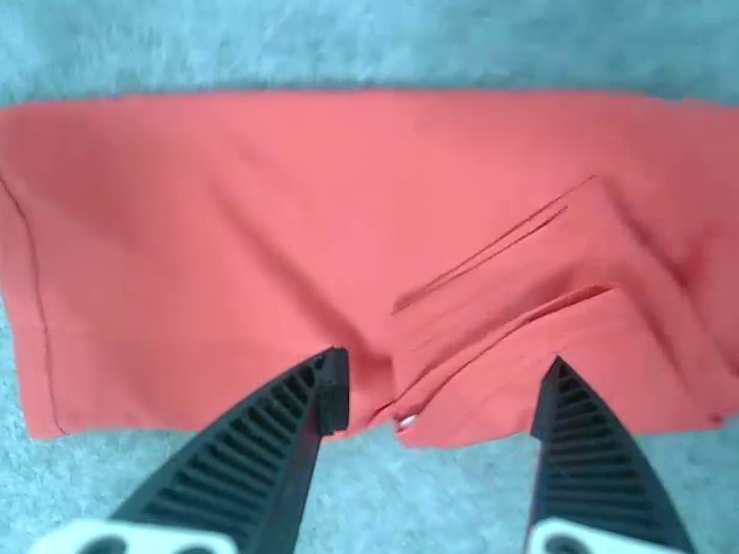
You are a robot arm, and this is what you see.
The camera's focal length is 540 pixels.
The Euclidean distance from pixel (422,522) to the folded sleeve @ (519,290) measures 12.7 centimeters.
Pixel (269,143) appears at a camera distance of 23.2 centimeters.
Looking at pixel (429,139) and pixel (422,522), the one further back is pixel (422,522).
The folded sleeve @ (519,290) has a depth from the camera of 21.3 centimeters.
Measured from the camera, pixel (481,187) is 21.8 centimeters away.
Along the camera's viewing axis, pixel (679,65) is 20.0 centimeters out.
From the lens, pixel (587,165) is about 19.9 centimeters away.
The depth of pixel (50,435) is 26.9 centimeters.
